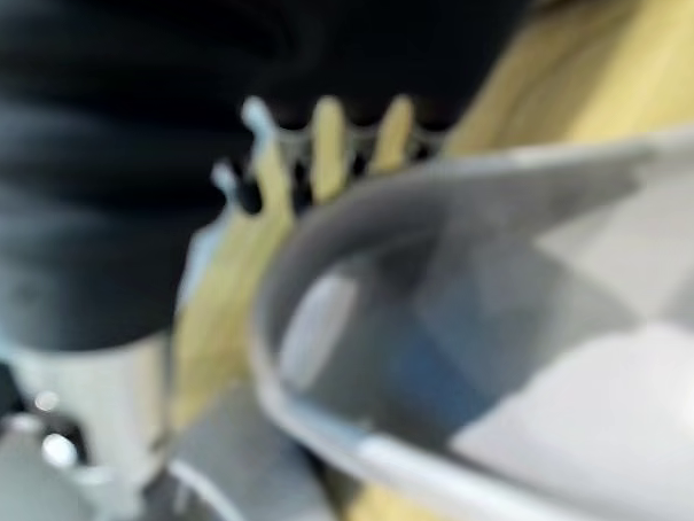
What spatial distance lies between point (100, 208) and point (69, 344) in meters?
0.04

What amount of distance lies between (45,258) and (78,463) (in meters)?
0.14

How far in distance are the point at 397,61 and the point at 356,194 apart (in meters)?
0.06

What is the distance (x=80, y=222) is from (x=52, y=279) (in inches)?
0.59

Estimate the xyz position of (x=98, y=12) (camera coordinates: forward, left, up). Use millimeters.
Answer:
(43, 29, 29)

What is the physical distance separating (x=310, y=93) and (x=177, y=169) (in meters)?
0.03

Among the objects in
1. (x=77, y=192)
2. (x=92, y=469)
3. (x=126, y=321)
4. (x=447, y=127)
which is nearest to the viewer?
(x=77, y=192)

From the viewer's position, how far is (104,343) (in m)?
0.08

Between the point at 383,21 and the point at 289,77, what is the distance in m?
0.02

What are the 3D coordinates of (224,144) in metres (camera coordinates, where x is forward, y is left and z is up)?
(0.062, 0.021, 0.020)

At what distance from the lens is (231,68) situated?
56 millimetres

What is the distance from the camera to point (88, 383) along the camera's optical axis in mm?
122

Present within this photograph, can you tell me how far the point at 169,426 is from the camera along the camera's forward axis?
16.2 cm

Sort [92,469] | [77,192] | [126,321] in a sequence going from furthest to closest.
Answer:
[92,469] → [126,321] → [77,192]

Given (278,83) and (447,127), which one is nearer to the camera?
(278,83)

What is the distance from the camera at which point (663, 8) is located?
0.19 metres

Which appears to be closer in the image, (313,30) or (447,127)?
(313,30)

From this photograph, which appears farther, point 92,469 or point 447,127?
point 92,469

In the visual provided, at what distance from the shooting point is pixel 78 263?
0.210ft

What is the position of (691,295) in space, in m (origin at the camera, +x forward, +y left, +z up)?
(0.119, -0.110, -0.011)

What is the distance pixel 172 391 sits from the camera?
15.3 centimetres

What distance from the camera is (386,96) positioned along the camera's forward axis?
0.08 m

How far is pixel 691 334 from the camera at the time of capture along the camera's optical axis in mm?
116
